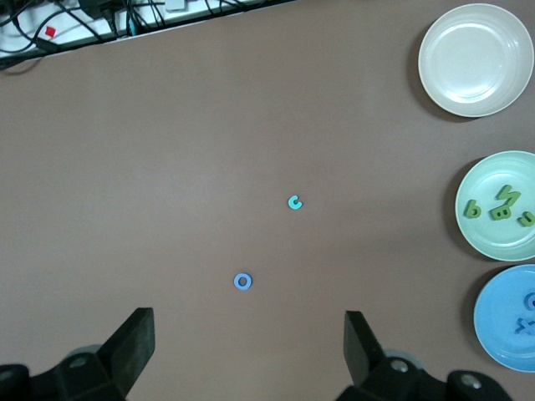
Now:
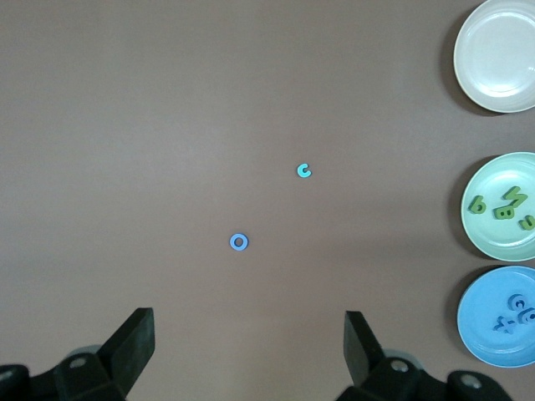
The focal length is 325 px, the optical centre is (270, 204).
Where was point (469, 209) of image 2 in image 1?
[464, 214]
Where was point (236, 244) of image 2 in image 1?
[240, 284]
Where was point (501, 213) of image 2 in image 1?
[498, 213]
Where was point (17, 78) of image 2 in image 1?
[17, 159]
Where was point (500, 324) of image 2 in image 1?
[521, 326]
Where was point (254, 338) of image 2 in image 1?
[273, 376]
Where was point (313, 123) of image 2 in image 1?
[296, 155]
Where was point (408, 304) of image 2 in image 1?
[421, 319]
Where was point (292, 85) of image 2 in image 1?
[271, 123]
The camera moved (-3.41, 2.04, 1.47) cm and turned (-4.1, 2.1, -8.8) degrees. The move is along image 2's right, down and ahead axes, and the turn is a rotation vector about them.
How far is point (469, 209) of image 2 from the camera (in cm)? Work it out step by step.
Same point in image 1: (464, 214)
Lens distortion: small
Without the rotation = (464, 214) rotated by (4.1, -2.1, 8.8) degrees = (446, 219)
Parallax in x = 446 − 469 = -23 px
Pixels from centre = 446 − 270 = 176 px
Depth = (focal length × move right − pixels from centre × move ahead) / parallax = (325 × (-3.41) − 176 × 1.47) / (-23) = (-1108.25 − 258.72) / (-23) = -1366.97 / (-23) = 59.4 cm
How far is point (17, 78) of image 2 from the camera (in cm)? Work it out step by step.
Same point in image 1: (17, 159)
Lens distortion: small
Without the rotation = (17, 159) rotated by (4.1, -2.1, 8.8) degrees = (5, 92)
Parallax in y = 92 − 78 = 14 px
Pixels from centre = 92 − 204 = -112 px
Depth = (focal length × move down − pixels from centre × move ahead) / parallax = (325 × 2.04 − (-112) × 1.47) / 14 = (663 − (-164.64)) / 14 = 827.64 / 14 = 59.1 cm
